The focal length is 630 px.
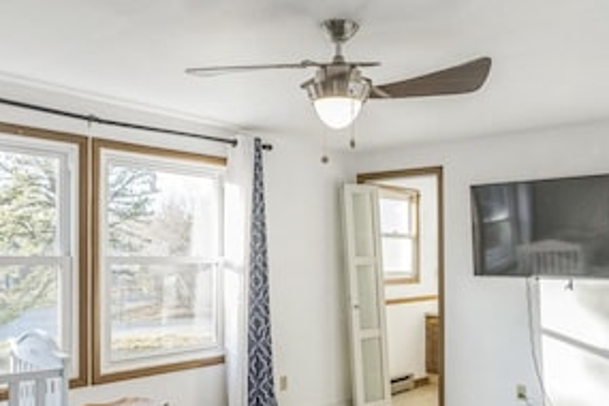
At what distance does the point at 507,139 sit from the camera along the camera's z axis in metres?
4.77

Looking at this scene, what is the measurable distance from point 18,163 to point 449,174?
3.13m

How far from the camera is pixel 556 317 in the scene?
14.6 ft

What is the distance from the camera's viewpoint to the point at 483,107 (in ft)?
13.1

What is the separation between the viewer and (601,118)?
423 centimetres

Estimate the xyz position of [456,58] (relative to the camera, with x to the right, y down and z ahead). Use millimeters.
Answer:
(721, -673, 3013)

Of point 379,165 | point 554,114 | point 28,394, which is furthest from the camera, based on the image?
point 379,165

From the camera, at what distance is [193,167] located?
14.9ft

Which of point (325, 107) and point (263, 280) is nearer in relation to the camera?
point (325, 107)

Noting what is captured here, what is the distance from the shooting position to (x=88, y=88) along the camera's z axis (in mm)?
3778

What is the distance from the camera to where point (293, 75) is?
11.2 feet

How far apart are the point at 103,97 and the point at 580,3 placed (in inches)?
108

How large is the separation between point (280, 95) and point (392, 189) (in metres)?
3.14

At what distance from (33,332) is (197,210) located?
1495 mm

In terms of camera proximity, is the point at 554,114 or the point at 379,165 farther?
the point at 379,165

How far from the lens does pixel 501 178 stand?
4.79 meters

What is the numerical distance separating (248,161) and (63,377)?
2.21 meters

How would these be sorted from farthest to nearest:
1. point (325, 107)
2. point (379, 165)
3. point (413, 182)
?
point (413, 182) > point (379, 165) > point (325, 107)

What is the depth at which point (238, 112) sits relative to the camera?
4276 millimetres

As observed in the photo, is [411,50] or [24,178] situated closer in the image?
[411,50]

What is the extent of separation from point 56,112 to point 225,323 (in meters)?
1.83

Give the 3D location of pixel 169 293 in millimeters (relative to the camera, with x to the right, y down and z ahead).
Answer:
(-930, 643, 4434)

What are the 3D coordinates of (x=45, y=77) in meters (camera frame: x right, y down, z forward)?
(-1.39, -0.66, 3.57)
